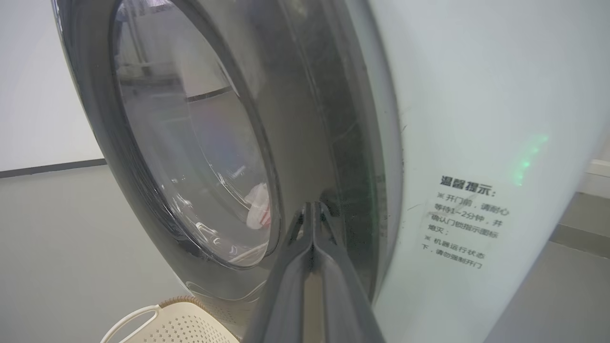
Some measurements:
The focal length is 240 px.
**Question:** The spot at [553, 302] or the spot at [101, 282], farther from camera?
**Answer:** The spot at [101, 282]

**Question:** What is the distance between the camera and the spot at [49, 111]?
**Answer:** 1190 millimeters

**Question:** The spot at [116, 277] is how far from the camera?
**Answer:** 633 millimeters

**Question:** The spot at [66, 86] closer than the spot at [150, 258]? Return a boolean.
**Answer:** False

